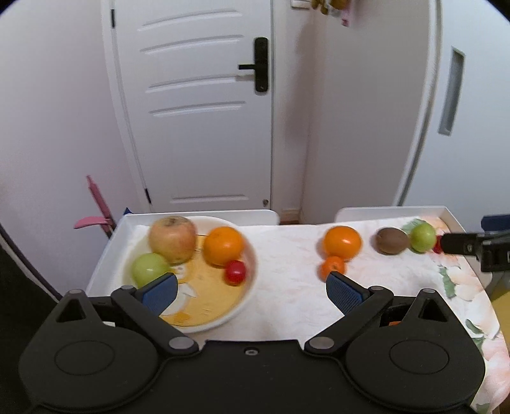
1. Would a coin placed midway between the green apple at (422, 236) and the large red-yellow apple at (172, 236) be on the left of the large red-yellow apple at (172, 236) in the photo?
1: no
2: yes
1
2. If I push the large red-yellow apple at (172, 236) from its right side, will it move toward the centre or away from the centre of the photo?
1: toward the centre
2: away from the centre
2
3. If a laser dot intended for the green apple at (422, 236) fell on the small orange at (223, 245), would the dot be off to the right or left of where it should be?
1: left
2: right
1
